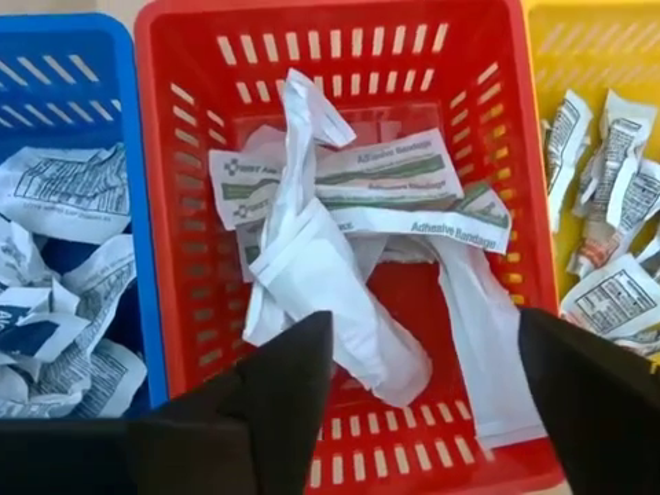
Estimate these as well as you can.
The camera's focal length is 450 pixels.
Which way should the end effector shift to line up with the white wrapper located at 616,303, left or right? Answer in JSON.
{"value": "right"}

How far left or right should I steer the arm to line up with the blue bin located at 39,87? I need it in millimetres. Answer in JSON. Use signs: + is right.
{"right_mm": -121}

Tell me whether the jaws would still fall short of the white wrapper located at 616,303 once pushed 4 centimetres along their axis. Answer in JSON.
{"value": true}

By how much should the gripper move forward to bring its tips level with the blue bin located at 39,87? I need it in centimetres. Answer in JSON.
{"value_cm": 5.5}

